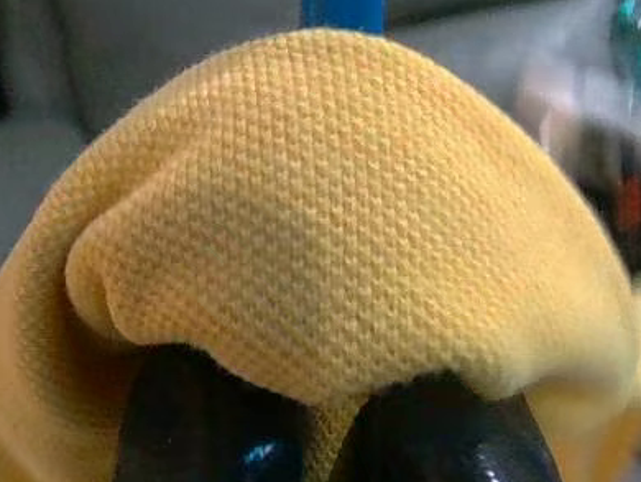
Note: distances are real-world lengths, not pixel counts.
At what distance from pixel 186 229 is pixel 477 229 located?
1.07 inches

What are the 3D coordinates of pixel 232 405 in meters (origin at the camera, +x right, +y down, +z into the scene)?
(-0.008, 0.015, 0.061)

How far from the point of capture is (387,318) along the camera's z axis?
58mm

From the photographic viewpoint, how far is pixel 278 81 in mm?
62

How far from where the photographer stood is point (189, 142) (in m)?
0.061

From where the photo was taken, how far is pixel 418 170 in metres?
0.062

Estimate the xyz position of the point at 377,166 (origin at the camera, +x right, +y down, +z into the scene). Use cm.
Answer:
(0.5, -0.7, 6.1)

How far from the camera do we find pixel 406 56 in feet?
0.218

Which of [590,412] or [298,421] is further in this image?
[590,412]

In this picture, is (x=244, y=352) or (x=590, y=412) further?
(x=590, y=412)

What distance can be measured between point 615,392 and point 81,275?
0.212 feet

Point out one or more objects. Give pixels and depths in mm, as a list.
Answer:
- yellow shirt (332, 214): 59 mm

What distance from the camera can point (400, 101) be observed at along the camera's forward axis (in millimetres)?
64

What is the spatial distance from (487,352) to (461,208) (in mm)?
13

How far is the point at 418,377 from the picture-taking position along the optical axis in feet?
0.207

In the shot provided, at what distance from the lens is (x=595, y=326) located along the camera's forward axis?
0.249 ft
